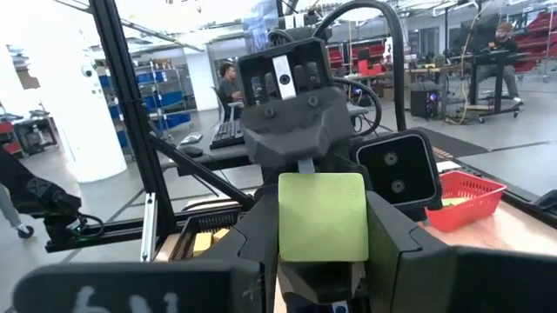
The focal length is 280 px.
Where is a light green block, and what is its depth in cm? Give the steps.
Pixel: (322, 196)
Edge pixels: (323, 173), (323, 261)
Apparent size = 261 - 173 = 88 px
Actual size ≈ 2.8 cm
Distance = focal length · actual size / apparent size = 280 · 2.8 / 88 = 8.9 cm
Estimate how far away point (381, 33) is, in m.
4.531
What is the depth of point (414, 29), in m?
4.643
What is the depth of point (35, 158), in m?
4.952
